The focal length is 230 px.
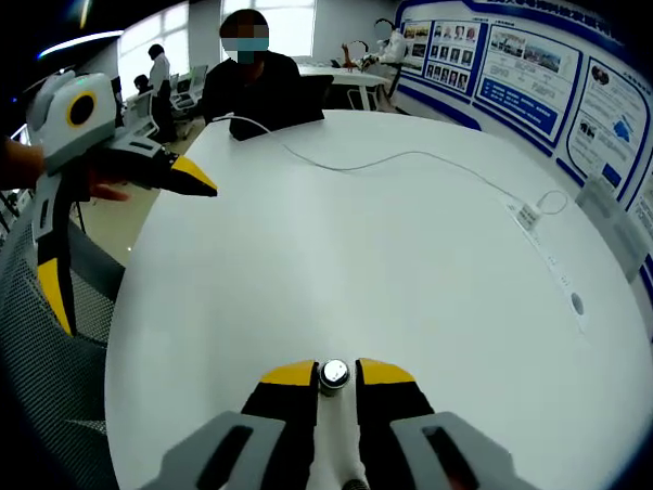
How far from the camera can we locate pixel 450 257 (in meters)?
0.23

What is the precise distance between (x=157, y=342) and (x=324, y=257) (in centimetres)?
17.9

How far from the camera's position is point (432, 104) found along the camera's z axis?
8.747 feet

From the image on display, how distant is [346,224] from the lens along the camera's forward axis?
0.822 ft

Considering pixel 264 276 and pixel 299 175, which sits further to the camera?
pixel 299 175

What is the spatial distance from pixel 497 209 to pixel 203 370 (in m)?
0.44

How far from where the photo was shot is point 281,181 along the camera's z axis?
0.30 metres

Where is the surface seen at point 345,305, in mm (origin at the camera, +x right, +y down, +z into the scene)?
(16, 50, 185)

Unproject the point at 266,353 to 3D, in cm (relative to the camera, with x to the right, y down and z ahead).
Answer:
(-4.6, 8.1, 15.3)

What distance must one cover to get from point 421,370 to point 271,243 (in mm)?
181

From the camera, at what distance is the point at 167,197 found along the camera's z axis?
28.3 centimetres

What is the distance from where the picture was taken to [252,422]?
48 millimetres

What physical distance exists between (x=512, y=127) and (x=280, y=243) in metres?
2.54

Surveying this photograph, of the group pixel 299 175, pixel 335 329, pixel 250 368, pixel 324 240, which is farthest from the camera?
pixel 299 175

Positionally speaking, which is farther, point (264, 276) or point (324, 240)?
point (324, 240)

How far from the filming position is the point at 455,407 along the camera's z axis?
122mm

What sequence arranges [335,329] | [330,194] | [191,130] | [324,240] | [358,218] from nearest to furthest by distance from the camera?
1. [335,329]
2. [324,240]
3. [358,218]
4. [330,194]
5. [191,130]

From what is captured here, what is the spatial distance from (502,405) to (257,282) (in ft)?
0.82

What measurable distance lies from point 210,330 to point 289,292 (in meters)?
0.08

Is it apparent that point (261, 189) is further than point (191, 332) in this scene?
Yes

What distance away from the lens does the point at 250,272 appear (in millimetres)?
202

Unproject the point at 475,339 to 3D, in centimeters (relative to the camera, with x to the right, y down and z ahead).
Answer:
(13.3, 8.4, 16.0)

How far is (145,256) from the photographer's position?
208mm
